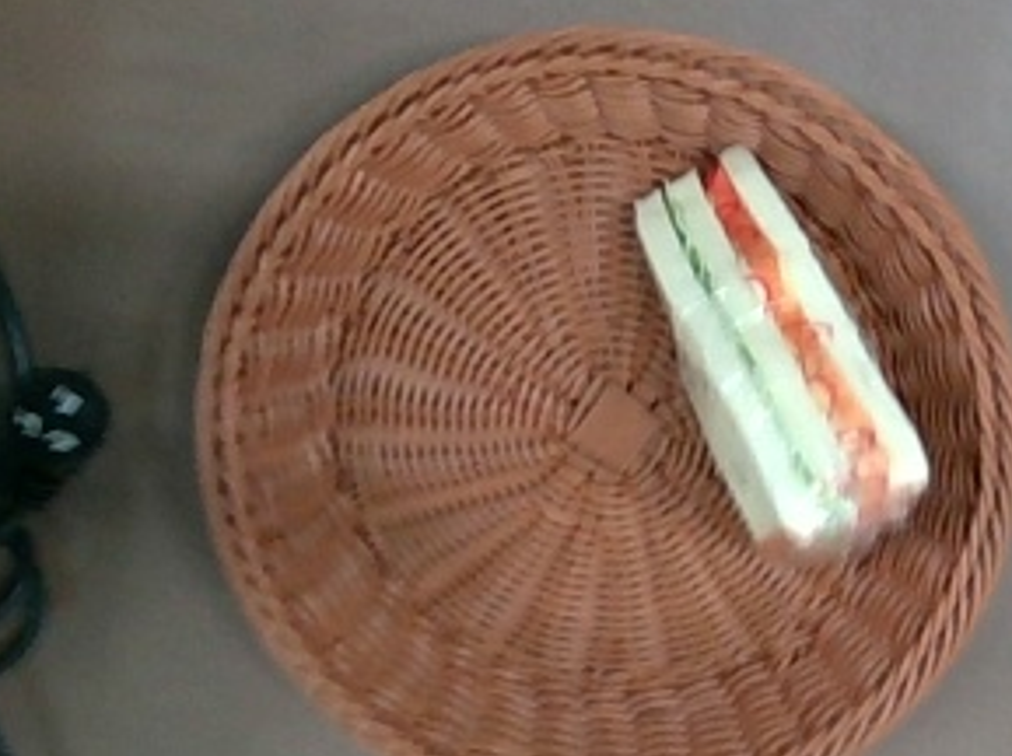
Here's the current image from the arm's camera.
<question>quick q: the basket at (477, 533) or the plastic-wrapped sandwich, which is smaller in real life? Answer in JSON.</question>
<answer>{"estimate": "plastic-wrapped sandwich"}</answer>
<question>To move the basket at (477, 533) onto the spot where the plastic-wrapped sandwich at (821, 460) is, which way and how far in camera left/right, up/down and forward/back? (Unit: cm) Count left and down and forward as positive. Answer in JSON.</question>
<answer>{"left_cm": -12.2, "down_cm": -3.0, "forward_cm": -11.8}</answer>
